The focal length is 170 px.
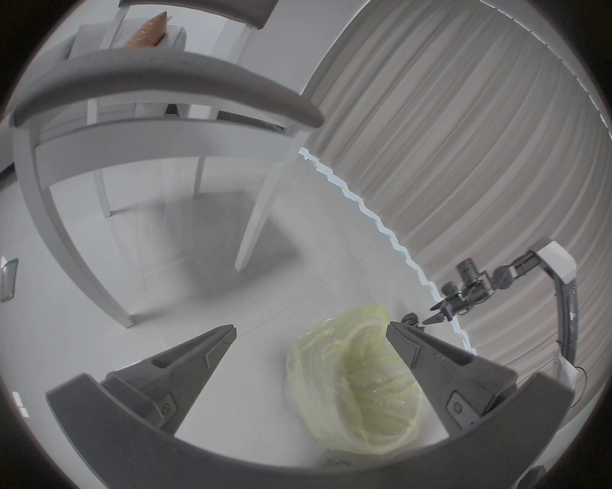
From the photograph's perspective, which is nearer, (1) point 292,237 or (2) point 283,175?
(2) point 283,175

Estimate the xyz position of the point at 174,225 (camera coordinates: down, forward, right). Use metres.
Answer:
(-0.064, 0.443, -0.426)

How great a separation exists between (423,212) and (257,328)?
1344 mm

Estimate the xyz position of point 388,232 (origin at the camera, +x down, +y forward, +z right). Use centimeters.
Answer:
(-10.6, 132.5, 69.7)

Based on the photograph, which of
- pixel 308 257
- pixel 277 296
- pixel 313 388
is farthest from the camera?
pixel 308 257

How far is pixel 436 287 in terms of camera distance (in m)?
1.128

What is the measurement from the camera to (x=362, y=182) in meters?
1.368

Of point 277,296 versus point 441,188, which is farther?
point 441,188

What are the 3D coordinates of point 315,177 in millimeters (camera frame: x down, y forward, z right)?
(-567, 1325, 72)

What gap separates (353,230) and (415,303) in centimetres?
60.4

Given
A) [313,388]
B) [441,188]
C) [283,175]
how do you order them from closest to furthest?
[313,388]
[283,175]
[441,188]

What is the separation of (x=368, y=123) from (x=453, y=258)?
4.246 feet

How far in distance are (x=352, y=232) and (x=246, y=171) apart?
0.726 meters

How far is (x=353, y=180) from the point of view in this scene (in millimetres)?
1418

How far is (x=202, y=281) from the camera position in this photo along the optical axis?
398mm

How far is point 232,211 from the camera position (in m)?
0.615

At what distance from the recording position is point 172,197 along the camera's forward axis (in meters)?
0.498

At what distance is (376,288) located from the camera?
0.768 metres

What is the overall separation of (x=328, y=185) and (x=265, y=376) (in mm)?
1353

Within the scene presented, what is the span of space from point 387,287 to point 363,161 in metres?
1.088

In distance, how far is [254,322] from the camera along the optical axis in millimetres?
403

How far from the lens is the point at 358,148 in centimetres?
131.3
